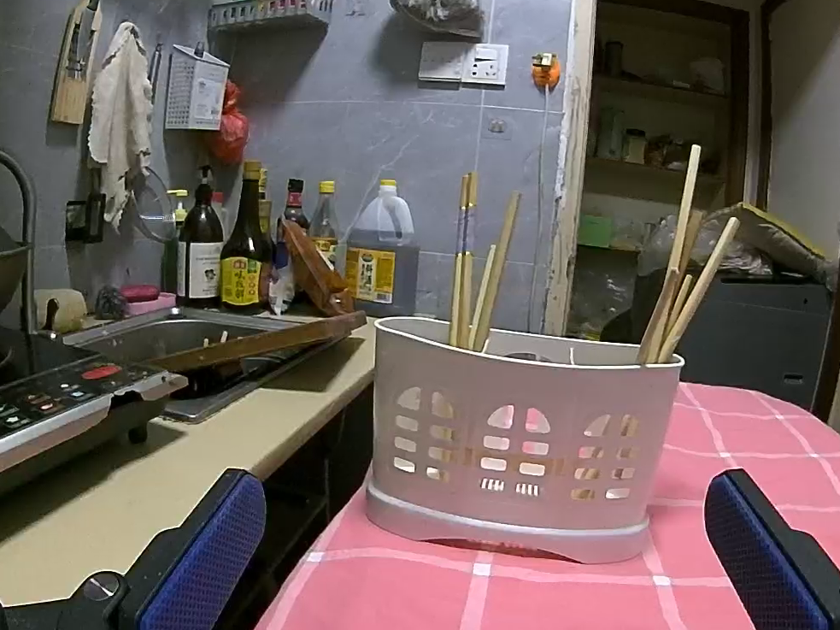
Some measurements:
Since the doorway won't move, the white perforated utensil holder at (536, 448) must go to the right in the image to meet it.
Camera depth of the white perforated utensil holder at (536, 448) relative to the doorway: closer.
Looking at the image, the white perforated utensil holder at (536, 448) is positioned relative to the doorway in this vertical direction: down.
